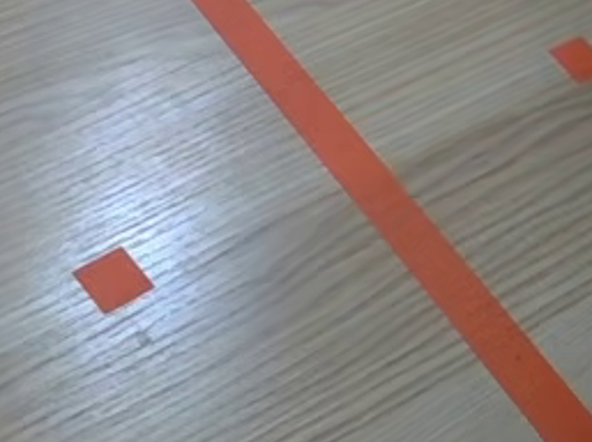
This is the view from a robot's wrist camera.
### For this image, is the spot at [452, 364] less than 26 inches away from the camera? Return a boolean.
true

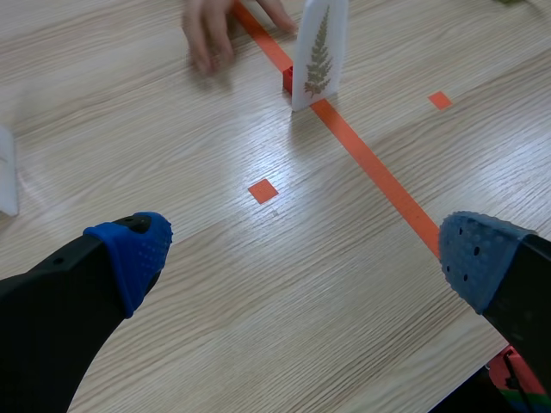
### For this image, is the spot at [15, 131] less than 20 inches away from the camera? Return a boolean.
true

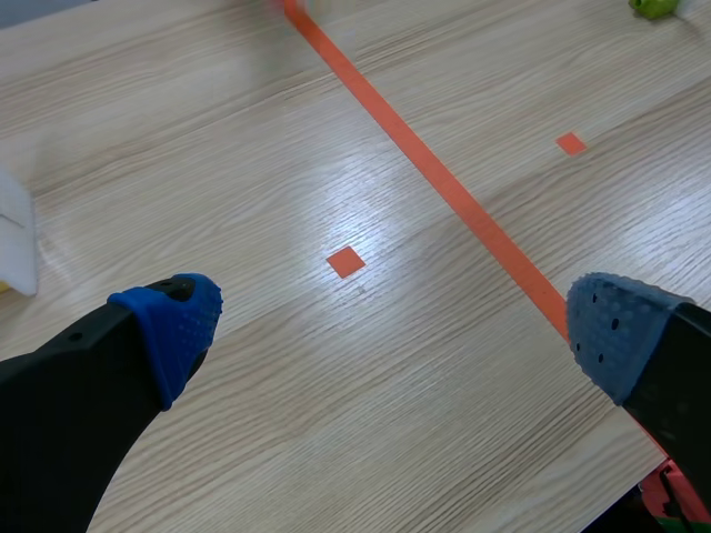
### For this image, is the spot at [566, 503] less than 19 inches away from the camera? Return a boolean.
true

